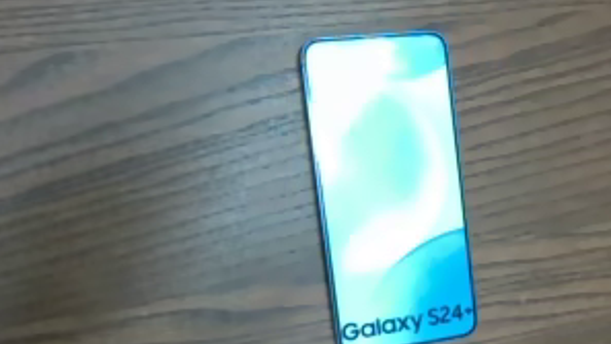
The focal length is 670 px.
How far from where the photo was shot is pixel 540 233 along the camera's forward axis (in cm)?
35.7

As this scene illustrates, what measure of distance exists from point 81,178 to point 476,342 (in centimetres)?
21.5

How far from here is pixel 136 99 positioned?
326 mm

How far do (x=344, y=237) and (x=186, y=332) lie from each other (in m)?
0.089

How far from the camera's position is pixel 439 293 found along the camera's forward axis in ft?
1.103

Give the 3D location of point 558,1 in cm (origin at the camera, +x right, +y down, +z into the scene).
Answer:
(13.9, -9.4, 36.5)

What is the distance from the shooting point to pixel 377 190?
334 millimetres

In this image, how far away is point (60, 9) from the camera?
32.2cm

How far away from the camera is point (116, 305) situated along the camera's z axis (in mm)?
319

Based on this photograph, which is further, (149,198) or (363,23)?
(363,23)

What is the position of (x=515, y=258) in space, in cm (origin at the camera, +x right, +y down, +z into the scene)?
(11.5, 4.7, 35.4)

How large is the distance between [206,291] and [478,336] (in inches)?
5.73

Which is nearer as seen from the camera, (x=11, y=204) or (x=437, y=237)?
(x=11, y=204)

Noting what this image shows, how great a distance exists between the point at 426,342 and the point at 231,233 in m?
0.114

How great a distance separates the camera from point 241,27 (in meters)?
0.335

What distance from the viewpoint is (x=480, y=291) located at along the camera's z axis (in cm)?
35.0

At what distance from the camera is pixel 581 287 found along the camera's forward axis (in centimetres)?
36.0

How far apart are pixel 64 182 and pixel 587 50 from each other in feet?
0.918

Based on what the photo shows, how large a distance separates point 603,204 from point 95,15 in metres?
0.280

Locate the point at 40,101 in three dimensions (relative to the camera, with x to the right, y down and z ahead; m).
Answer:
(-0.117, -0.030, 0.319)

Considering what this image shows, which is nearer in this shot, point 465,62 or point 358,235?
point 358,235
